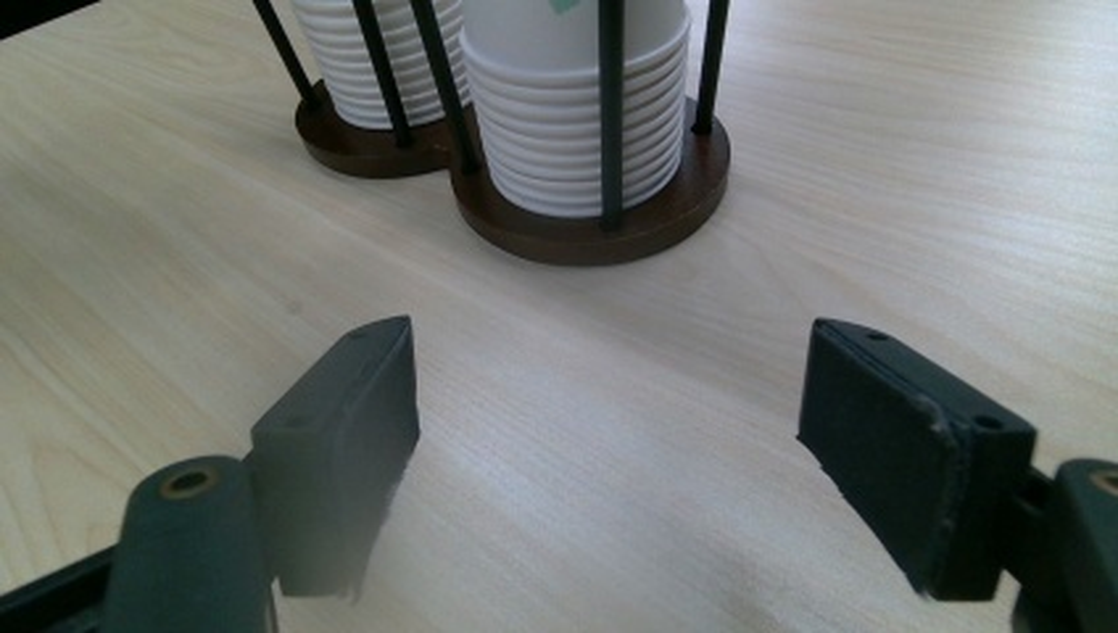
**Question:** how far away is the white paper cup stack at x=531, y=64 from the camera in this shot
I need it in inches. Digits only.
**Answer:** 6.2

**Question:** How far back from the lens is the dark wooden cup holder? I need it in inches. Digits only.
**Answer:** 7.9

